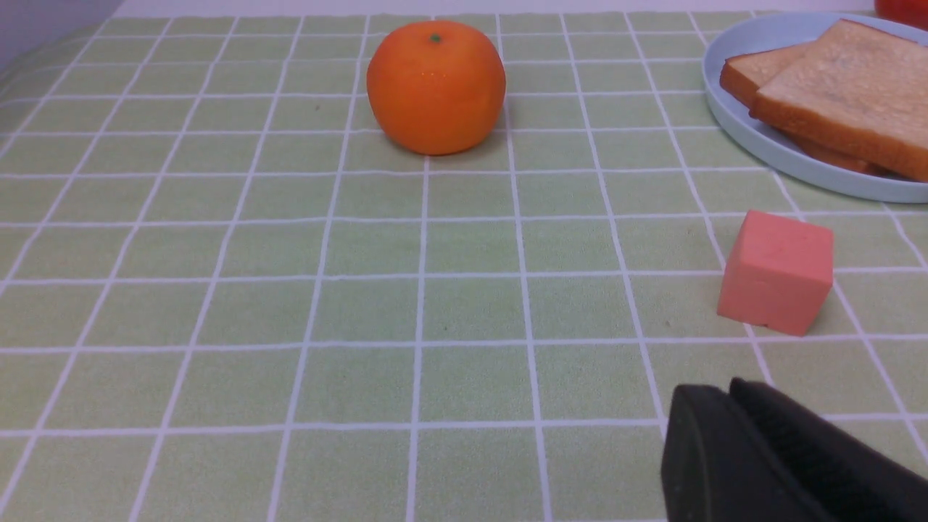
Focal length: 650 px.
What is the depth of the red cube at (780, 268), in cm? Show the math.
Actual span ≈ 4.7 cm
Endpoints: (765, 326), (793, 219)
Span in the image = √((793 − 765)² + (326 − 219)²) = 111 px
Depth = focal length × actual span / span in the image = 650 × 4.7 / 111 = 27.5 cm
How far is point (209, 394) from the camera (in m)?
0.26
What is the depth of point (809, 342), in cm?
27.7
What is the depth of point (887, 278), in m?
0.30
